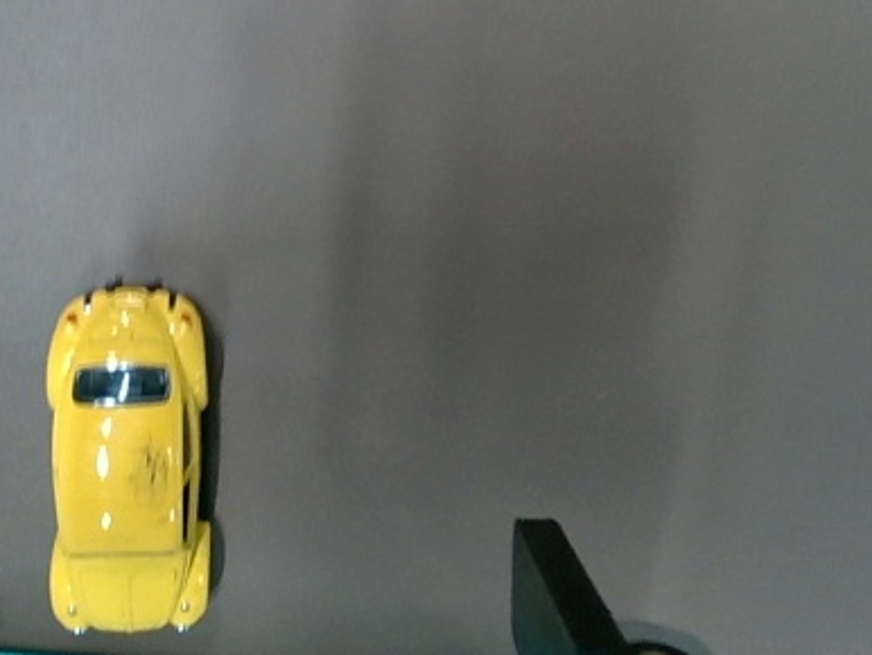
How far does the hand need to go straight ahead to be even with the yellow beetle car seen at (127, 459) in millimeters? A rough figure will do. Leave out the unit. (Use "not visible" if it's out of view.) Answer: 68
